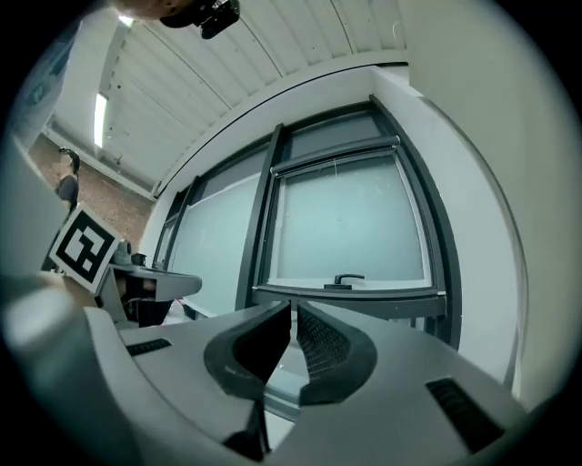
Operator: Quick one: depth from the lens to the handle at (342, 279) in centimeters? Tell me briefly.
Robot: 55.0 centimeters from the camera.
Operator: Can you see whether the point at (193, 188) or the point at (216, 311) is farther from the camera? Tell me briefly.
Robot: The point at (193, 188), by depth.
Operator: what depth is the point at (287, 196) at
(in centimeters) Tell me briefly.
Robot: Approximately 90.0 centimeters.
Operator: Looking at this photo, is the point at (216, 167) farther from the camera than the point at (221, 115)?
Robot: yes
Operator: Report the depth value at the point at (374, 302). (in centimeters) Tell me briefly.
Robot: About 42.7 centimeters.
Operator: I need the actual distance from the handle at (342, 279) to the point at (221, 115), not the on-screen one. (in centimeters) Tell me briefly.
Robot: Looks like 211.8 centimeters.
